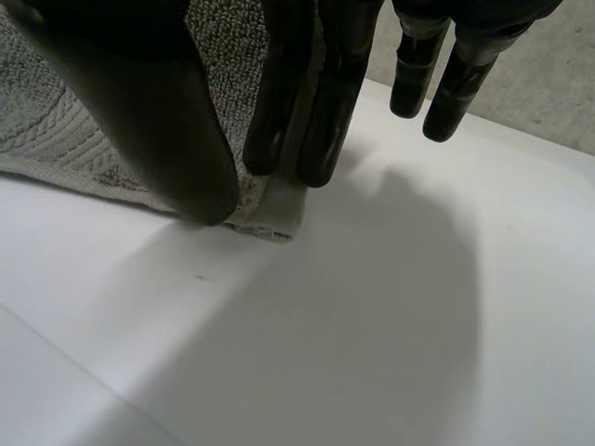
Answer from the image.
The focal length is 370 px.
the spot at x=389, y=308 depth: 21.5 cm.
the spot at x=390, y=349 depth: 19.5 cm.
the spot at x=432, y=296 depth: 22.8 cm.
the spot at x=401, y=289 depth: 22.8 cm.
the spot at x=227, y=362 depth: 17.2 cm.
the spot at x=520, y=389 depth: 19.1 cm.
